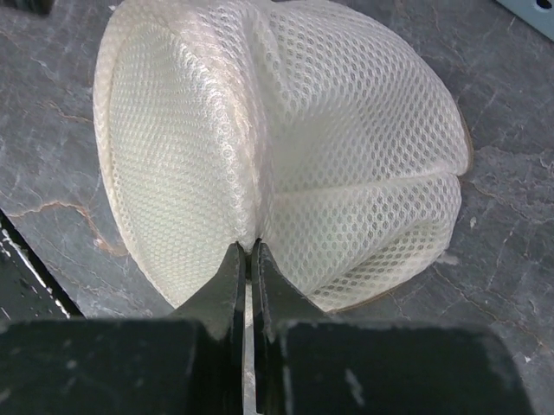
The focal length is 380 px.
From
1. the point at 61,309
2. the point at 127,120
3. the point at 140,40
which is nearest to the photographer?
the point at 140,40

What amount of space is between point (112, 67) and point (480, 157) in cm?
20.1

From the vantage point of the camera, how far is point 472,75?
0.718ft

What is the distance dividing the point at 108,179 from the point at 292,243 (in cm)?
11.1

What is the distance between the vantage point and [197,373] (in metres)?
0.037

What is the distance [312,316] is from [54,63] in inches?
10.69

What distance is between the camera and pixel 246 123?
125 mm

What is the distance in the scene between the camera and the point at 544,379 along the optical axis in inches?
8.32

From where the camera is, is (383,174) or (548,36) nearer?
(383,174)

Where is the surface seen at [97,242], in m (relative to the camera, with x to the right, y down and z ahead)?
(-0.123, 0.024, 0.248)

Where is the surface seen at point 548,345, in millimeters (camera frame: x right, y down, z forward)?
(147, 75, 211)

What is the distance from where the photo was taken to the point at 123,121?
0.179 metres

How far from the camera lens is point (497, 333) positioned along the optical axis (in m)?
0.215

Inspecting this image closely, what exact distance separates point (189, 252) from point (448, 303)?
0.492 ft

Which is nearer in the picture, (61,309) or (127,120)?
(127,120)

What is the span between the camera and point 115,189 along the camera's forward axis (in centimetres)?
19.9

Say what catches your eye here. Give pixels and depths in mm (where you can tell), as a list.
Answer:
- grey tabletop (546, 259): 212 mm
- white mesh laundry bag (280, 147)

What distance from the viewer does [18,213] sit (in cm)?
25.7
